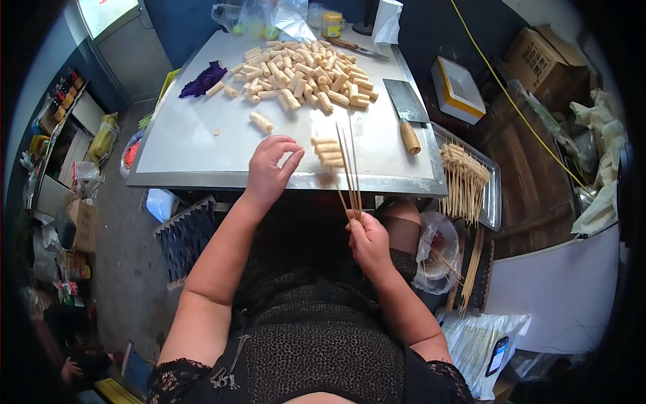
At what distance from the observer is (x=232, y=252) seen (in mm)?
289

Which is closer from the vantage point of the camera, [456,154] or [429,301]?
[456,154]

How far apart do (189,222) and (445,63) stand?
146.3 centimetres

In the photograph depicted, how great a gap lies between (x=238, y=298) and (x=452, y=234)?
30.09 inches

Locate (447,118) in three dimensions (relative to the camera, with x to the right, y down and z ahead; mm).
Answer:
(615, -373, 810)

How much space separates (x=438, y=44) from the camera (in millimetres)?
739

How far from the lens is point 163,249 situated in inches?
22.22

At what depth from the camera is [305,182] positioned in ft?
1.397

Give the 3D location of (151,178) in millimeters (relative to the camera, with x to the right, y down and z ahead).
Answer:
(-449, -45, 415)

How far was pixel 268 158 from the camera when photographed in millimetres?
317

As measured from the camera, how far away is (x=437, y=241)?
2.354 feet

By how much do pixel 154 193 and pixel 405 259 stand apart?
900mm

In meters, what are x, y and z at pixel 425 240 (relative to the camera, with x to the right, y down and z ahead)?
(0.386, 0.163, 0.674)

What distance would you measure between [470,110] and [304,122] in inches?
33.66

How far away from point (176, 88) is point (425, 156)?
0.807 meters

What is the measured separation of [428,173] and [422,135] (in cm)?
11.2

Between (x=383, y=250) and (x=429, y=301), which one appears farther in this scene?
(x=429, y=301)

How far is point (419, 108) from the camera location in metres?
0.498

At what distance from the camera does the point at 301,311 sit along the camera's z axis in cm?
33.3

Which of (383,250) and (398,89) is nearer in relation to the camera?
(383,250)

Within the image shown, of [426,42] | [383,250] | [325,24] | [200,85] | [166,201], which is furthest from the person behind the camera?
[426,42]

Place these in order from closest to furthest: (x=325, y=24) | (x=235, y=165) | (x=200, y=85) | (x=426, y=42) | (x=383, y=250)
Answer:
(x=383, y=250)
(x=235, y=165)
(x=200, y=85)
(x=325, y=24)
(x=426, y=42)

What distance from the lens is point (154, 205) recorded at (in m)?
0.623
